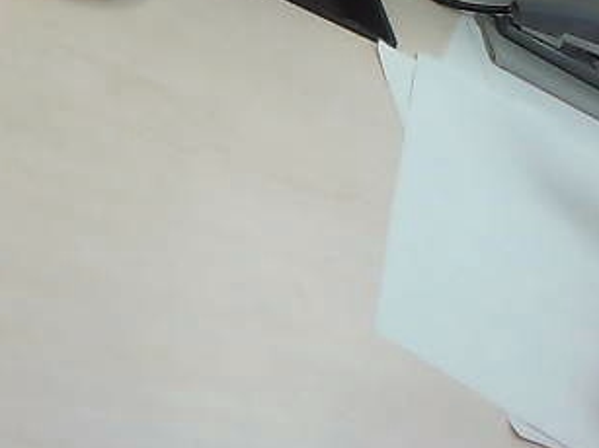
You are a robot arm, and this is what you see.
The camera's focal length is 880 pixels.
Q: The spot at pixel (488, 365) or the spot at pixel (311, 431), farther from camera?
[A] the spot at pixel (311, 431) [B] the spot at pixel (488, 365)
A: [B]
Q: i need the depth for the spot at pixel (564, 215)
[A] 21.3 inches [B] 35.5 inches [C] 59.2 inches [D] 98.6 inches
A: [A]
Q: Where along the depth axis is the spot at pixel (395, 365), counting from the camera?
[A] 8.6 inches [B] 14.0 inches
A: [B]
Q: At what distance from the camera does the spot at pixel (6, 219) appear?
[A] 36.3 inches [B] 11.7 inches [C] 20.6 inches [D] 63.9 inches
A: [B]
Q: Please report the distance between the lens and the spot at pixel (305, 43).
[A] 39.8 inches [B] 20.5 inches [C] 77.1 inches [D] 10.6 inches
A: [B]
